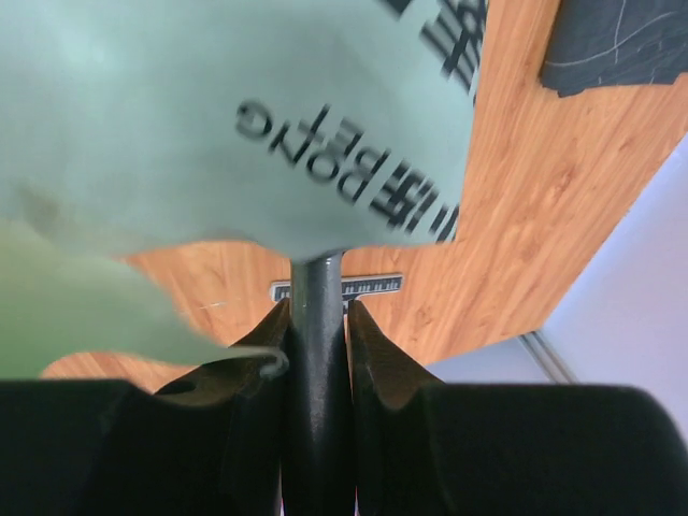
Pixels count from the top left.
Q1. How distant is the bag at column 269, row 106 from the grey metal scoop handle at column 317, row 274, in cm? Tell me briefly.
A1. roughly 5.0 centimetres

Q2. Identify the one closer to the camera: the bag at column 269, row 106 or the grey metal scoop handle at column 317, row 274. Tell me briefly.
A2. The bag is the nearer one.

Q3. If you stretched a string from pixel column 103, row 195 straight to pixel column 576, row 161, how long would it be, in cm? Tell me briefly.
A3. My estimate is 46.2 centimetres.

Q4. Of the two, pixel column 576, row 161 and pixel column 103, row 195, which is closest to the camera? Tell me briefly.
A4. Should be pixel column 103, row 195.

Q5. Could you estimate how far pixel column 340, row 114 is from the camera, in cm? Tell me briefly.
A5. About 7.3 centimetres from the camera.

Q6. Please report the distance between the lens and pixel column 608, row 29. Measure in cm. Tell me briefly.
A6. I'd say 28.5 centimetres.

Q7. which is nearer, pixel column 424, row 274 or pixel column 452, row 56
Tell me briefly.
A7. Pixel column 452, row 56, I think.

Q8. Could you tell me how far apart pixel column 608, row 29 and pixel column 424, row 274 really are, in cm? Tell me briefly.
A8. Approximately 28.0 centimetres.

